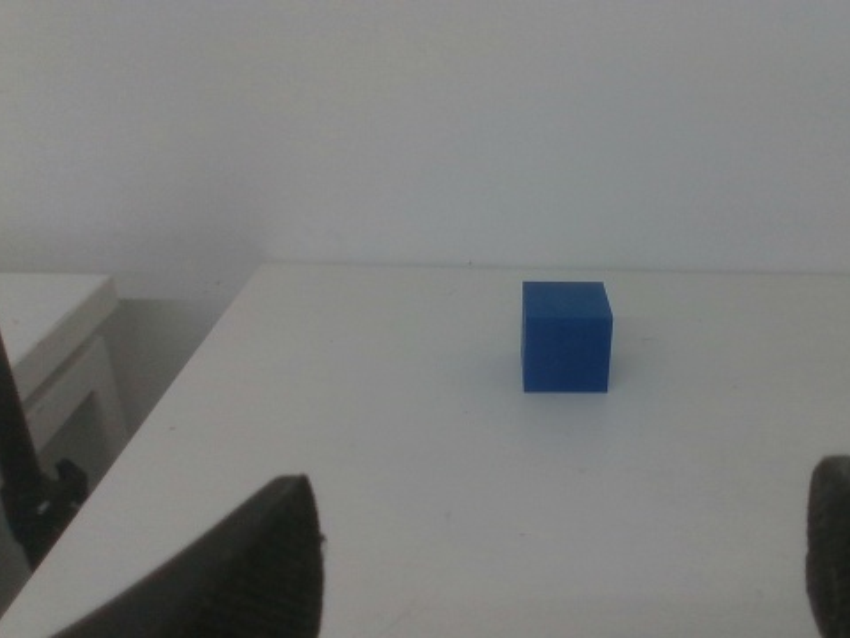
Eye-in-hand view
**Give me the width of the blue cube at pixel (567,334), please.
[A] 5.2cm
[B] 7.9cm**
[A]

